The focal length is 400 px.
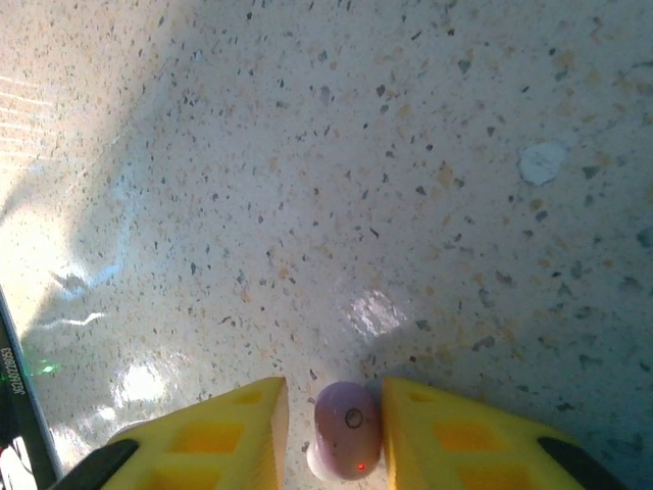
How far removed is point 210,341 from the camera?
0.463 feet

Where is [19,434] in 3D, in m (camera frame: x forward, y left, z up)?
(0.271, 0.211, -0.127)

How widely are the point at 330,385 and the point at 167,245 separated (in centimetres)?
9.3

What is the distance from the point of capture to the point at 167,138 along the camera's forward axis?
15.5cm

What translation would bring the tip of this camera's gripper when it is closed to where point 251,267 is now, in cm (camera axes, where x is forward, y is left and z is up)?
(3.3, 2.5, 2.9)

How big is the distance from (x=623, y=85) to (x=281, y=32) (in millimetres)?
87

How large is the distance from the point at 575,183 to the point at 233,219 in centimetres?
9.6

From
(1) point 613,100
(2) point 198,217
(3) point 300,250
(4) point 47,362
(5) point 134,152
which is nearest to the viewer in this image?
(1) point 613,100

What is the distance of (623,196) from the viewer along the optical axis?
6.6 cm

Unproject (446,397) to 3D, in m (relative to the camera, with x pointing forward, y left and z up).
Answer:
(0.077, -0.023, -0.029)

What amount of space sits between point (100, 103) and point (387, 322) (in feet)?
0.59

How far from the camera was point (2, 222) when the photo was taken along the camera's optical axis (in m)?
0.31

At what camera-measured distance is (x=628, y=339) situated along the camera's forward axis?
6.6cm

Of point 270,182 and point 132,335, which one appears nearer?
point 270,182

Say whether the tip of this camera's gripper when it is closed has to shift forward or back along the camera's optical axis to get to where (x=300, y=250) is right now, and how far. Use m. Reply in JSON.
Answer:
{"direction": "forward", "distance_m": 0.019}

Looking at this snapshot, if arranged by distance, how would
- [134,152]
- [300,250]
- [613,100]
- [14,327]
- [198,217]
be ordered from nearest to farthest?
[613,100] → [300,250] → [198,217] → [134,152] → [14,327]

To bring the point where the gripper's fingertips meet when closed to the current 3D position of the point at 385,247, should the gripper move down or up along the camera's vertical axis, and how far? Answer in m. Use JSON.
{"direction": "up", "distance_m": 0.035}

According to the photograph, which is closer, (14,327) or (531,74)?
(531,74)

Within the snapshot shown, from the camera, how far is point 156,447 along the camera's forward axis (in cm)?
6.2

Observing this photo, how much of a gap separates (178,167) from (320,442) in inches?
4.33

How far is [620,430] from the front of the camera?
67mm

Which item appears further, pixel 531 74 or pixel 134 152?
pixel 134 152

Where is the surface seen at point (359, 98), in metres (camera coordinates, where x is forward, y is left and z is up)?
(0.098, -0.008, 0.037)

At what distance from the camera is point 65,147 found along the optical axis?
0.731ft

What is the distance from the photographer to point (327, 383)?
108 millimetres

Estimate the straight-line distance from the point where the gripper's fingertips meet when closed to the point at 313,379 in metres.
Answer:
0.02
